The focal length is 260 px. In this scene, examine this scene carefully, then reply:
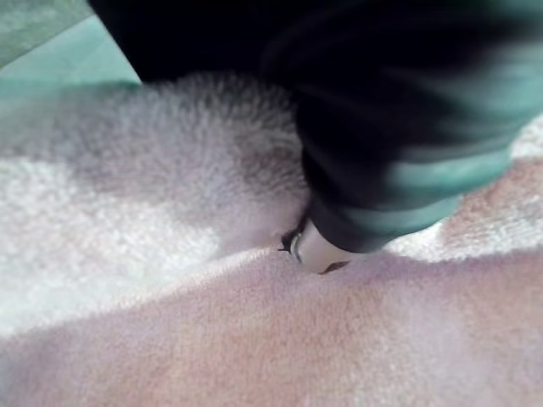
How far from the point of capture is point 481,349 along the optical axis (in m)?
0.111

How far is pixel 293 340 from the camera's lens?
0.115m

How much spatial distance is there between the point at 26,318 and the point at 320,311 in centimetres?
13.2

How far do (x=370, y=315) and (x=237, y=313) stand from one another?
6.2 cm

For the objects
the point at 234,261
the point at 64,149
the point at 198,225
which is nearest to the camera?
the point at 64,149

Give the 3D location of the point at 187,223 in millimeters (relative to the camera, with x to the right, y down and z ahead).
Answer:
(-35, 5, 99)

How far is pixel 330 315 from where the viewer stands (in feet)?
0.390

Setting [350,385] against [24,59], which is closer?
[350,385]

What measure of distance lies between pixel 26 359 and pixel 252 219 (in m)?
0.122

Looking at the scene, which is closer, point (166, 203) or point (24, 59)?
point (166, 203)

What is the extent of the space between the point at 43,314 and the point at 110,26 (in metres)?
0.121

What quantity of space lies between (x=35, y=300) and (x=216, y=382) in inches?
3.27

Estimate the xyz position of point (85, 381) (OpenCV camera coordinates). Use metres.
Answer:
(-0.084, 0.074, 0.112)

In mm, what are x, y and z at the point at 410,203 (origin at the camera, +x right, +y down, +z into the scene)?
(35, -2, 67)

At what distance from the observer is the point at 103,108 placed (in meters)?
0.076

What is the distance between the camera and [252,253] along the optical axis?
0.125 meters

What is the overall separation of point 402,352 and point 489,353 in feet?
0.122

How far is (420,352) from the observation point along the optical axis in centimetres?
11.2

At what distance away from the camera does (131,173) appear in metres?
0.086

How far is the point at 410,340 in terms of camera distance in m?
0.114

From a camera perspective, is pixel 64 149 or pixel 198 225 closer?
pixel 64 149

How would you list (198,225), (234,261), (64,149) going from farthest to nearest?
(234,261)
(198,225)
(64,149)

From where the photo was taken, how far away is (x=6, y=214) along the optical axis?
81 mm
